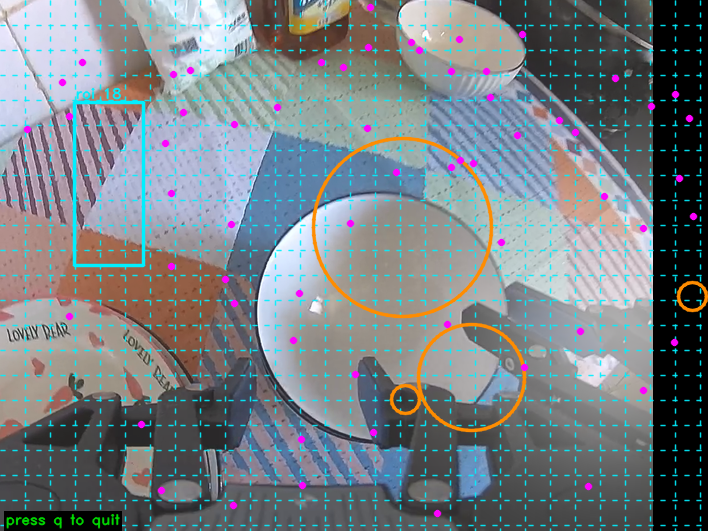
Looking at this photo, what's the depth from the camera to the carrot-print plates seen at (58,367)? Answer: 0.223m
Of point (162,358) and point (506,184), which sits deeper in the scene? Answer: Point (506,184)
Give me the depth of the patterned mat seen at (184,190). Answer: 0.308m
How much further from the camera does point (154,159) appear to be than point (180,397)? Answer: 0.228m
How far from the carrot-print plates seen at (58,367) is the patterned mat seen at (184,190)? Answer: 0.160m
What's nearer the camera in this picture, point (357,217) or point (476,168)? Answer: Point (357,217)
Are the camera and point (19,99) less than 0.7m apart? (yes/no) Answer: Yes
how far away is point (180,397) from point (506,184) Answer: 0.315m
